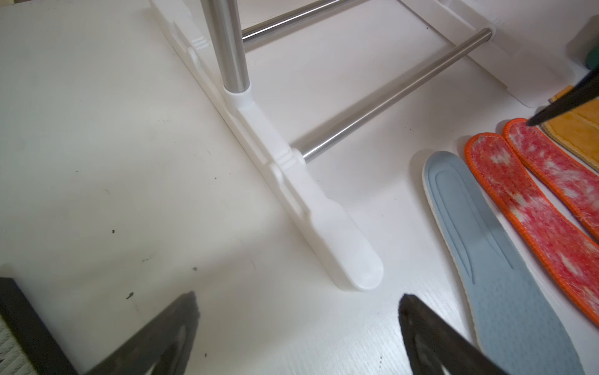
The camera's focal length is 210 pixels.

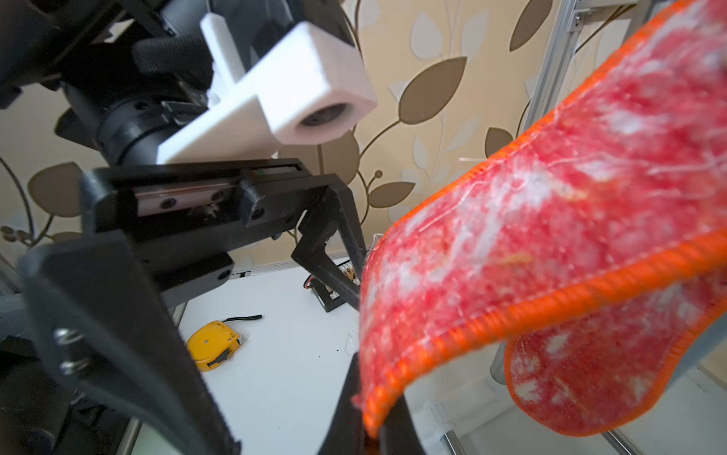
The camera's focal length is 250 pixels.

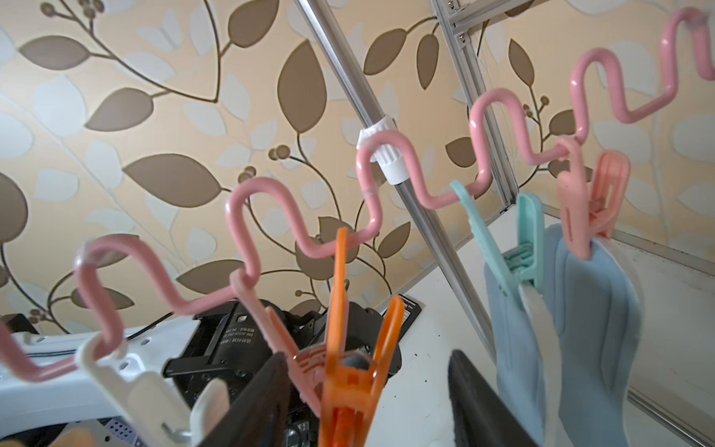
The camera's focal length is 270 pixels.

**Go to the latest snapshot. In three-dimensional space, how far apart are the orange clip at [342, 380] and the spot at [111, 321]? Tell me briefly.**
It's about 8.0 cm.

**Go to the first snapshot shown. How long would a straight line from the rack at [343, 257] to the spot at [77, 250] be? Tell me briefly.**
I get 22.3 cm.

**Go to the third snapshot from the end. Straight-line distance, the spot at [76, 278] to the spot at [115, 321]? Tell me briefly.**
roughly 4.8 cm

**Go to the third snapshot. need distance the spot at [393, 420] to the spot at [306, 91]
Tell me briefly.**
It comes to 58.2 cm.

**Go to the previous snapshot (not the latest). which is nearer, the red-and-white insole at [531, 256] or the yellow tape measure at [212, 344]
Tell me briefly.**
Going with the red-and-white insole.

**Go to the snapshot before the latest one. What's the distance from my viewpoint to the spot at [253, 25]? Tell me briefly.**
That's 8.0 cm.

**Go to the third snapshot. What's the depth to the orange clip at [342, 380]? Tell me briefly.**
9.6 cm, roughly.

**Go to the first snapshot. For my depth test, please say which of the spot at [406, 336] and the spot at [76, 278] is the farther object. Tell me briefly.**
The spot at [76, 278], it's more distant.

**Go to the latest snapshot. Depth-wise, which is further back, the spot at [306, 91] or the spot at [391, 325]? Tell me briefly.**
That's the spot at [306, 91].

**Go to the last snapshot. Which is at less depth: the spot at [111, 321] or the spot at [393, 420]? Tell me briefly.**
The closer one is the spot at [111, 321].

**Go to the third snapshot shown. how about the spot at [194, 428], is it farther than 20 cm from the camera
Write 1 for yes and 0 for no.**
0

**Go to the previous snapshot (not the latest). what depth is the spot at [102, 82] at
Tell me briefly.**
Maybe 14.3 cm.

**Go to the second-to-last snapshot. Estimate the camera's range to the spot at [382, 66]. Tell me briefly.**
Roughly 43.7 cm.

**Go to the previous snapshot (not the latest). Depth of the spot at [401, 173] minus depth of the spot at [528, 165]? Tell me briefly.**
48.0 cm farther.

